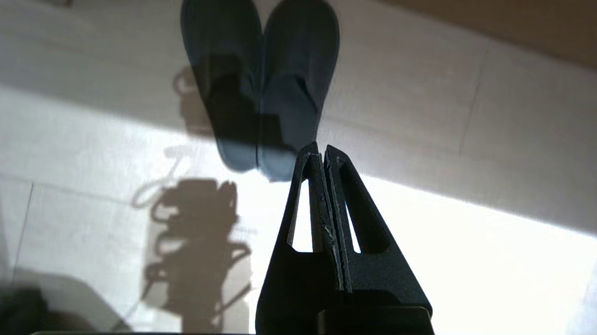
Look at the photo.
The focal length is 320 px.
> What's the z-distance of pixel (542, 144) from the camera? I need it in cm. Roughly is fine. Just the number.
53
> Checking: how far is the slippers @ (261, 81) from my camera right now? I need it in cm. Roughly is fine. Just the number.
45
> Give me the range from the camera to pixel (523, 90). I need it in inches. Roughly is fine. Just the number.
20
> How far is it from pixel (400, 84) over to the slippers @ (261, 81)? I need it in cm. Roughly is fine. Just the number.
22
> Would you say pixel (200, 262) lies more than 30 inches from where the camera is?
No.
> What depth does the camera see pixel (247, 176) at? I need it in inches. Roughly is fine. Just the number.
19
